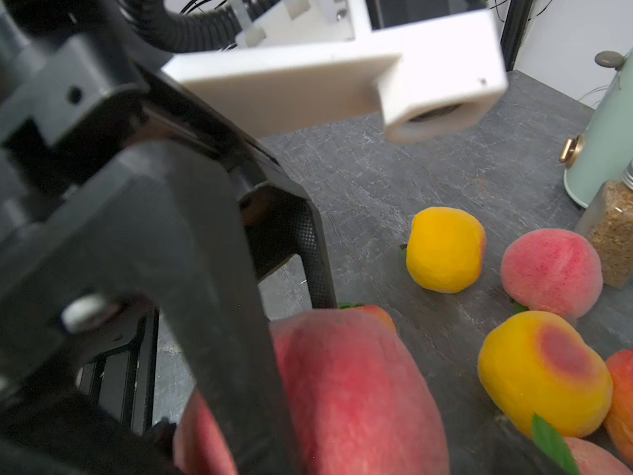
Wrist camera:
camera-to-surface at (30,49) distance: 8.4 cm
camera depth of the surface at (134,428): 27.0 cm
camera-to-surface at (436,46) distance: 7.7 cm
